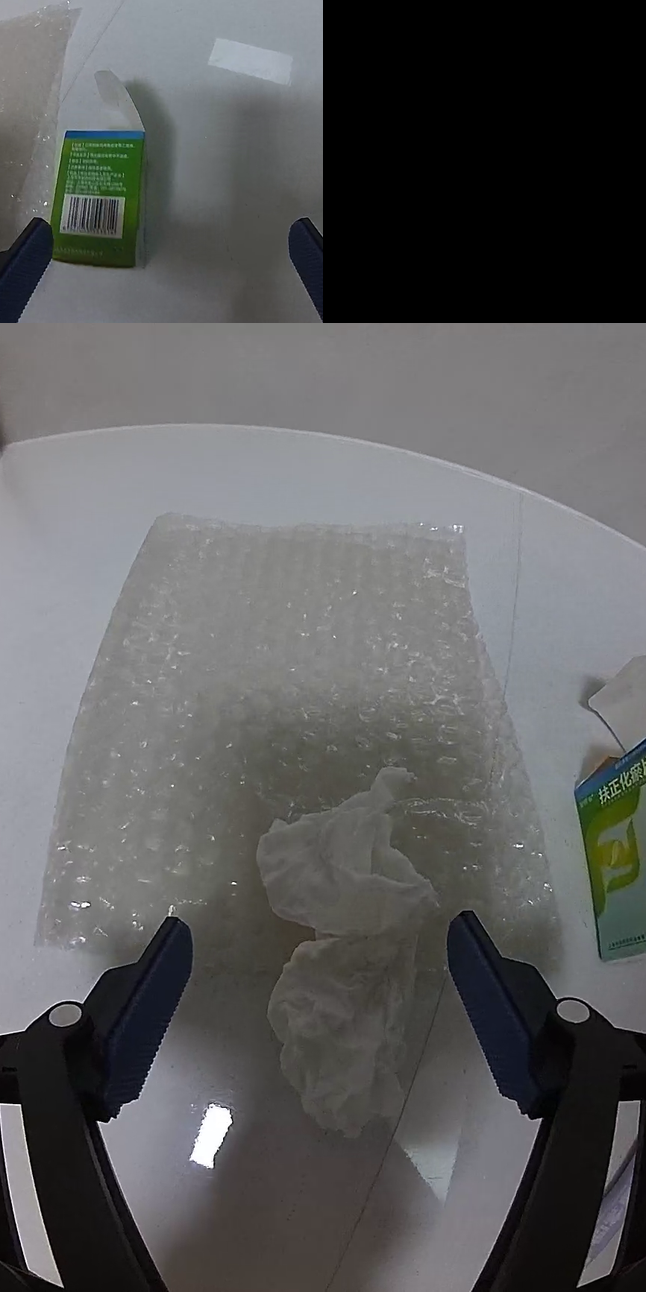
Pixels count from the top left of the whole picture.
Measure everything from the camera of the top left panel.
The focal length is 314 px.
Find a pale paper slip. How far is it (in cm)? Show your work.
Position in the image: (250, 62)
Endpoints: (211, 50), (292, 71)
Size in pixels = sqrt((292 - 211)**2 + (71 - 50)**2) = 84 px
Physical size ~ 6.8 cm
Depth = focal length * physical size / size in pixels = 314 * 6.8 / 84 = 25.4 cm
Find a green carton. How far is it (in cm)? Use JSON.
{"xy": [98, 194], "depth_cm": 15.6}
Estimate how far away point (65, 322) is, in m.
0.17
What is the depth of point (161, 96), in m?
0.23
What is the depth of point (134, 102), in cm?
23.2
